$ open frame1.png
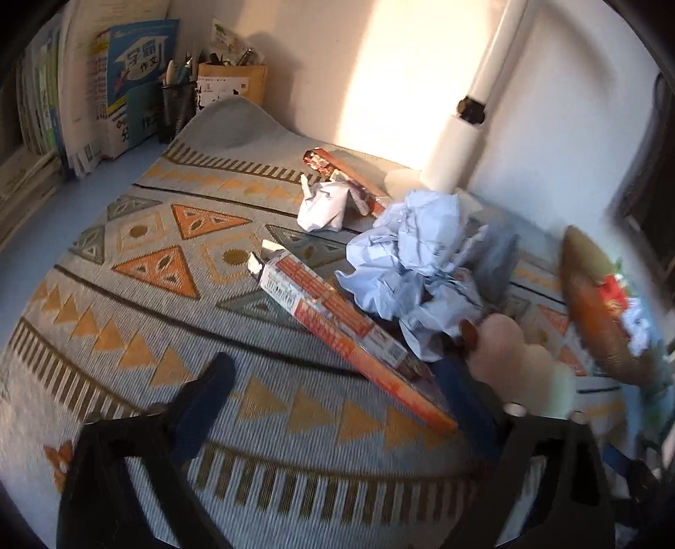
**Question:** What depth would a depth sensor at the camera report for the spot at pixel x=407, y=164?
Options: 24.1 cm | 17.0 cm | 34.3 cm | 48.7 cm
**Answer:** 34.3 cm

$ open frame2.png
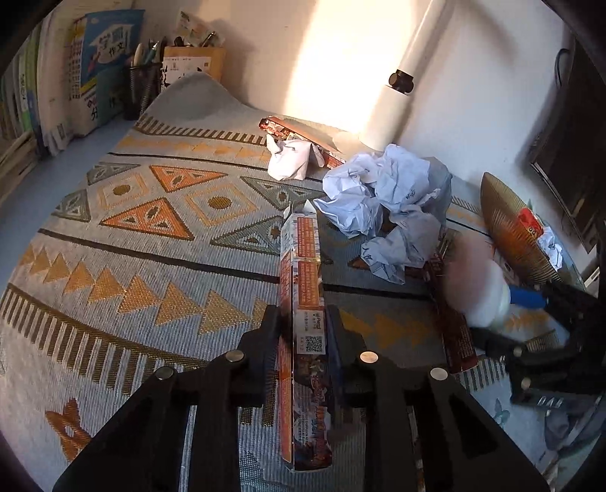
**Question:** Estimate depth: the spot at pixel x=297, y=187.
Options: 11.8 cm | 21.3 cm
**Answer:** 21.3 cm

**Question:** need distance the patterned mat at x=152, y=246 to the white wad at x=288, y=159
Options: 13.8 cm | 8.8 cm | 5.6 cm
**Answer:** 13.8 cm

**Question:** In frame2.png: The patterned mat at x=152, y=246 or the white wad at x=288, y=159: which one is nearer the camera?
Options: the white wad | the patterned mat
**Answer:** the patterned mat

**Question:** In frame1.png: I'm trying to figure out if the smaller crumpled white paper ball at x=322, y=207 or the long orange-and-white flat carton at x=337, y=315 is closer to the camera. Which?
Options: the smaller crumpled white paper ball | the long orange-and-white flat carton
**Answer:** the long orange-and-white flat carton

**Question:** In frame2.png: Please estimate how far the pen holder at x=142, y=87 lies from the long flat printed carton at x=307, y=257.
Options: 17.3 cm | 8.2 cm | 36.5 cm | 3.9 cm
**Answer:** 36.5 cm

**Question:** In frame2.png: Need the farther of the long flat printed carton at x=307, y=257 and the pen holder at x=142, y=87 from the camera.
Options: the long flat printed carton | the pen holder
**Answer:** the pen holder

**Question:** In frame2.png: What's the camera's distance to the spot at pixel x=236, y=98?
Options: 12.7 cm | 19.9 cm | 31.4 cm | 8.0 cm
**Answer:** 31.4 cm

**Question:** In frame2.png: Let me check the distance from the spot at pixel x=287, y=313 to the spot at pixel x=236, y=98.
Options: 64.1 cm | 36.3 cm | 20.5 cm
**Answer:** 36.3 cm

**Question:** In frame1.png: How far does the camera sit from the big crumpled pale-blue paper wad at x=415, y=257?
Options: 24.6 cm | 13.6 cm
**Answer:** 13.6 cm

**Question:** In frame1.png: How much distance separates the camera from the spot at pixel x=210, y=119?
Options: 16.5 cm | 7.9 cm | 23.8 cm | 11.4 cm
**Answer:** 23.8 cm

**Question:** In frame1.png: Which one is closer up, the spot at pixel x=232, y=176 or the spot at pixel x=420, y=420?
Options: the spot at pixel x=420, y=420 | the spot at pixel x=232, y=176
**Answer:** the spot at pixel x=420, y=420

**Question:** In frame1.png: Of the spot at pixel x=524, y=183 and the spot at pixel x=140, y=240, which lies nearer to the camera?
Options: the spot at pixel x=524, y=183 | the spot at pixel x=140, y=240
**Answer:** the spot at pixel x=140, y=240

